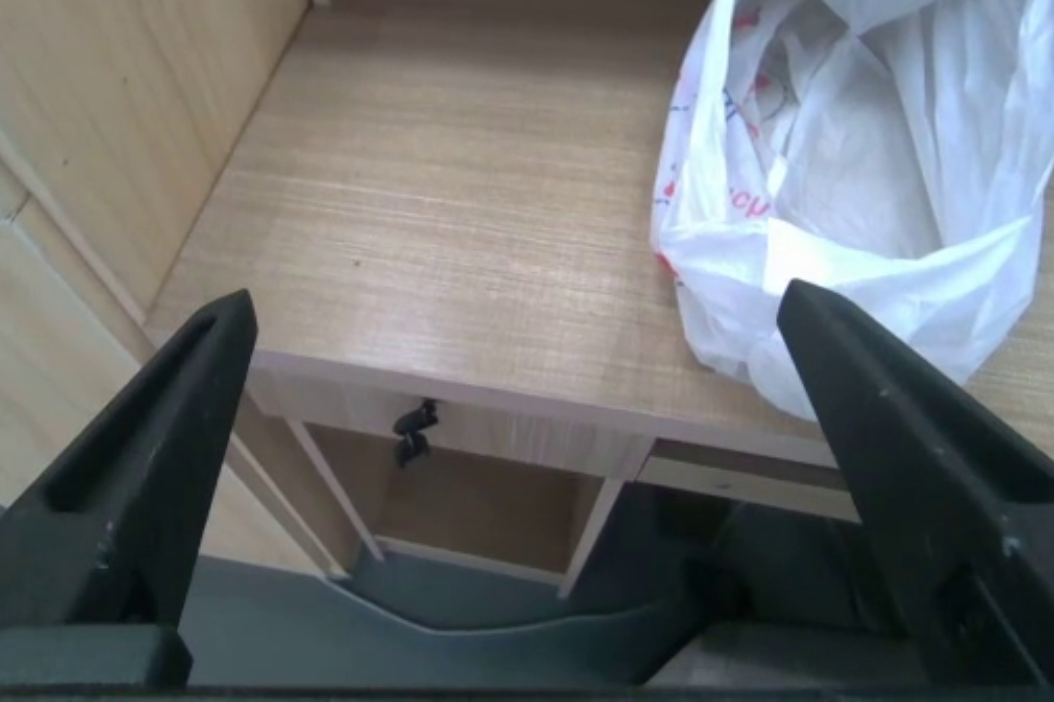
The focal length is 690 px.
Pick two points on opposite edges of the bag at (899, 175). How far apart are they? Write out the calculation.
Physical span: about 18.2 cm
Edges: (668, 119), (1043, 211)
Span in the image = sqrt((1043 - 668)^2 + (211 - 119)^2) = 386 px
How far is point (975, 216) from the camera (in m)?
0.361
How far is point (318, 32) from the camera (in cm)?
54.3
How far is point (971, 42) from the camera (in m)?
0.396
